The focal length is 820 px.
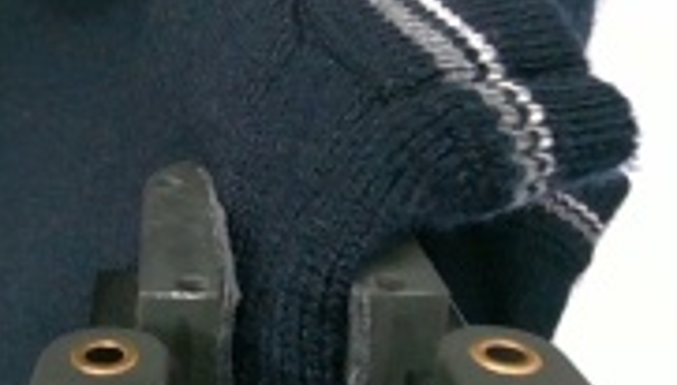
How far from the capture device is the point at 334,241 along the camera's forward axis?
0.086 m

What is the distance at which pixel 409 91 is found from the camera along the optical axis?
0.293ft

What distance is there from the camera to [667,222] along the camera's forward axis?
206mm

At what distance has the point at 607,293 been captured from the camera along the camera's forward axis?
0.647 ft

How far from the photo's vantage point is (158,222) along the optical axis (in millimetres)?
88

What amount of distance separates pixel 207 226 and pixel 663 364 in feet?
0.435

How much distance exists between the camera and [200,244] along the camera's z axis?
0.085 meters

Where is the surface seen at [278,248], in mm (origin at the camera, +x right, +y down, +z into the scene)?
(-7, 6, 88)

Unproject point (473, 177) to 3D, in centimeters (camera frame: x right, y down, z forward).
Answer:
(1.3, -0.2, 8.8)

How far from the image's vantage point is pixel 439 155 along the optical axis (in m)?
0.088

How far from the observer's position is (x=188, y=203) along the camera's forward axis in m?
0.093

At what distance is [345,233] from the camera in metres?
0.086

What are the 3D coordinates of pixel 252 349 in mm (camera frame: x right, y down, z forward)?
(-9, 16, 85)
